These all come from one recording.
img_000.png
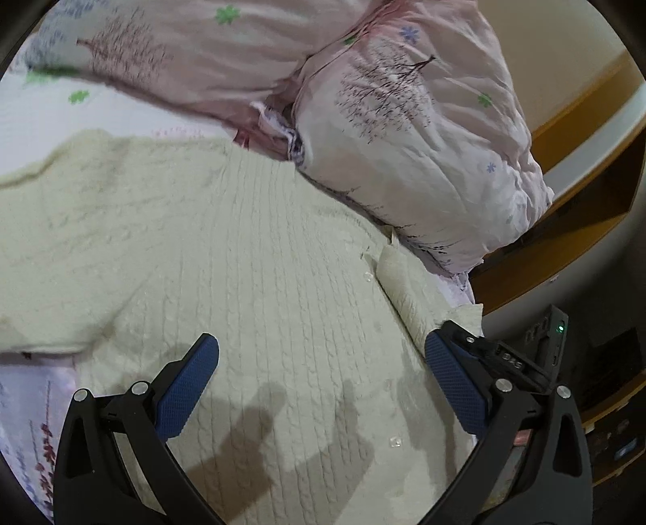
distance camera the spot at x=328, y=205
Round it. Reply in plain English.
The range from the camera to the spot at x=328, y=205 is 0.29 m.
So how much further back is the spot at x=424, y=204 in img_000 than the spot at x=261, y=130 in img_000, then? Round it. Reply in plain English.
Relative to the spot at x=261, y=130 in img_000, the spot at x=424, y=204 in img_000 is further back by 0.06 m.
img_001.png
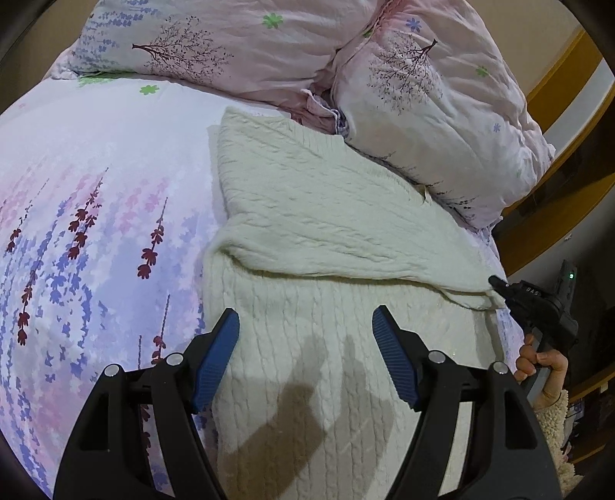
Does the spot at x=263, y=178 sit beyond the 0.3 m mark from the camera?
no
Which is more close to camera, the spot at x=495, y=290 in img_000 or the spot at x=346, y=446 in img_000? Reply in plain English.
Looking at the spot at x=495, y=290 in img_000 and the spot at x=346, y=446 in img_000, what sits nearer the lens is the spot at x=346, y=446 in img_000.
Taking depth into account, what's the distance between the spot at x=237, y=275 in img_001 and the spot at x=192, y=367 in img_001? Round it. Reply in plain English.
The straight-line distance between the spot at x=237, y=275 in img_001 and the spot at x=192, y=367 in img_001 is 0.07 m.
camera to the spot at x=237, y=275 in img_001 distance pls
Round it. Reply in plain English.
From the lens, the spot at x=237, y=275 in img_001 is about 0.13 m away.
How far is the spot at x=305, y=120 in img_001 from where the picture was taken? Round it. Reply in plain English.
The estimated depth of the spot at x=305, y=120 in img_001 from the camera is 0.31 m.
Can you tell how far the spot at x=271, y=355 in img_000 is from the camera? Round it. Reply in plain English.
The spot at x=271, y=355 in img_000 has a depth from the camera of 0.15 m.
